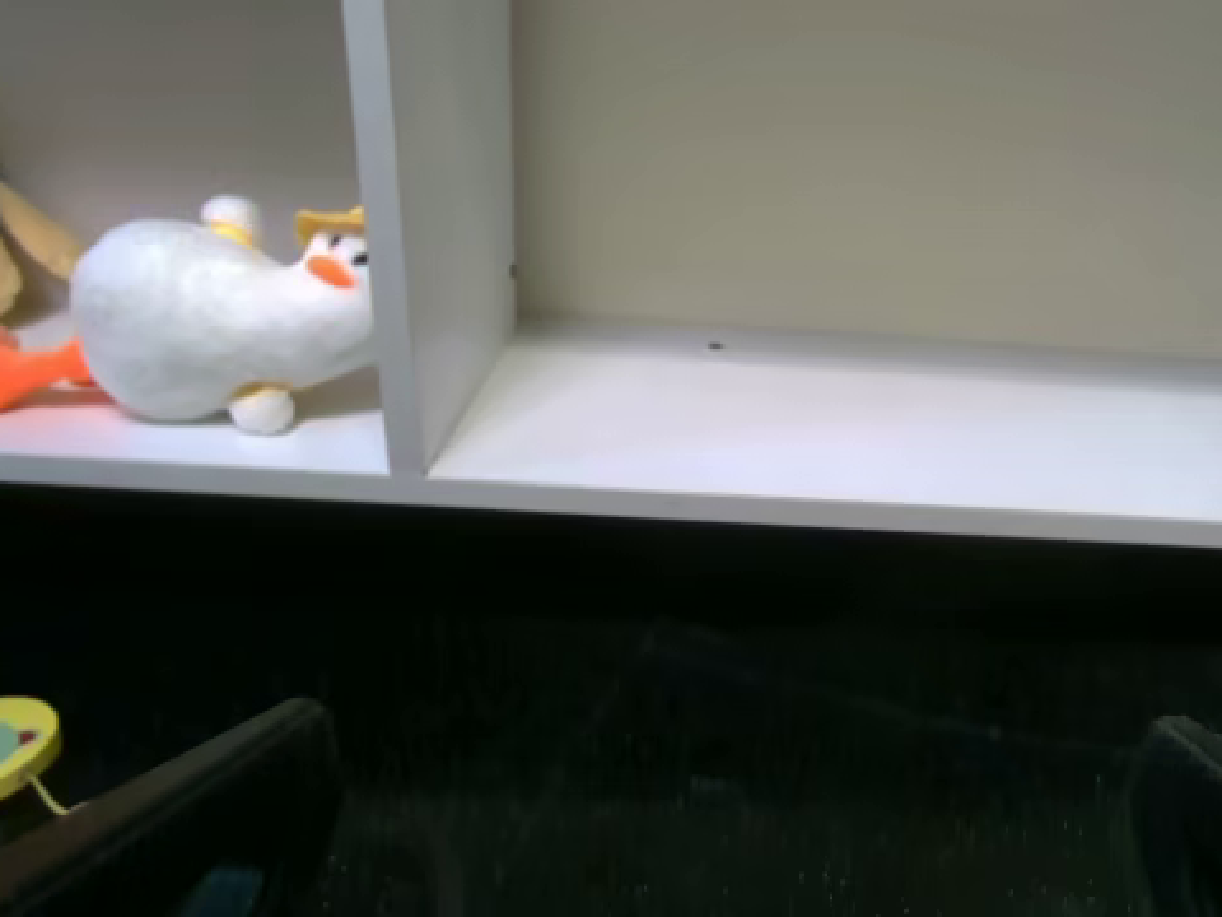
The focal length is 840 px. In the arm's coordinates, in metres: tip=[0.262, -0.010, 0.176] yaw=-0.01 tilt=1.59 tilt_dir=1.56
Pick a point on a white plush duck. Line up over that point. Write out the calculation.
White plush duck: at (217, 329)
Going straight down, the gripper lands: below the picture
Error right in the picture ≈ -0.198 m
Error up in the picture ≈ 0.226 m
Picture right, in the arm's axes = (cos(yaw), sin(yaw)) = (cos(-0.01), sin(-0.01)) = (1.000, -0.010)
Picture up, in the arm's axes = (-sin(yaw), cos(yaw)) = (0.010, 1.000)
Move = error right · picture right + error up · picture up = -0.198 · (1.000, -0.010) + 0.226 · (0.010, 1.000) = (-0.196, 0.228) m
New position = tip + move = (0.262, -0.010) + (-0.196, 0.228) = (0.066, 0.218) m
Length of the move = √((-0.196)² + 0.228²) = 0.301 m
Lined up before moving (within 0.02 m)? 0.301 ≥ 0.02, so no
